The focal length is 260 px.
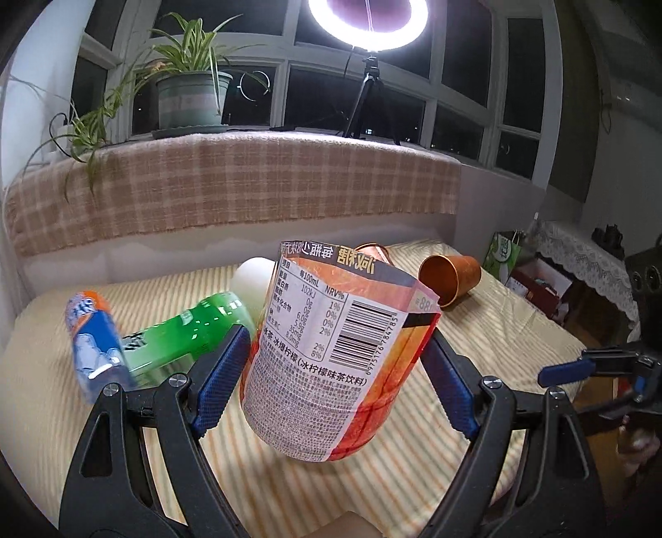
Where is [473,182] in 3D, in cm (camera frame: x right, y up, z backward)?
(36.1, 20.3, -55.7)

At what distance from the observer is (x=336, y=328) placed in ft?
0.257

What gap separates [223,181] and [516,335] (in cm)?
47.1

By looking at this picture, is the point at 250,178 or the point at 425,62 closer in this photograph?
the point at 250,178

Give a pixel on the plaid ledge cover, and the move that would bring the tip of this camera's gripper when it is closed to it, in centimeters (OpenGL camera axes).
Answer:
(232, 182), offset (-14.1, 14.8, -20.0)

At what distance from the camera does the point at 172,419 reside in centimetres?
5.0

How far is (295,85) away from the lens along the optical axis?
923 mm

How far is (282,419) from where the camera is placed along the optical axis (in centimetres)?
8.5

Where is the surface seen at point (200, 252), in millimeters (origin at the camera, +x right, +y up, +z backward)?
(-203, 15, -359)

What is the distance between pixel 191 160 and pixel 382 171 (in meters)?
0.312

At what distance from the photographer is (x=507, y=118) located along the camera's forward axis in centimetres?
140.8

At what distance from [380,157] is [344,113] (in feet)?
2.882

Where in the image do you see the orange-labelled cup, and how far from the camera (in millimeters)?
(331, 355), 80 millimeters

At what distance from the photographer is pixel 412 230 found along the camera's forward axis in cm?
53.9

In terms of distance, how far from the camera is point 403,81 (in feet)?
3.594

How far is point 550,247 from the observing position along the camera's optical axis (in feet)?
2.631

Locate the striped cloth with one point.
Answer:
(475, 355)

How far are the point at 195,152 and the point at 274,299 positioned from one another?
0.994 feet

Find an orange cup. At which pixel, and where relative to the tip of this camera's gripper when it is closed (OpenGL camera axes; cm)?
(448, 279), offset (17.5, 0.9, -22.3)

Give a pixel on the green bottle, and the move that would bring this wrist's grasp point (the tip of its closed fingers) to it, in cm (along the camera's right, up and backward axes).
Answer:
(186, 335), offset (-11.4, -2.3, -4.1)

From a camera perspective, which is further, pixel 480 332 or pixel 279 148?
pixel 279 148

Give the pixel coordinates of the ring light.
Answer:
(368, 25)

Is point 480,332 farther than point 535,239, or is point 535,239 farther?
point 535,239
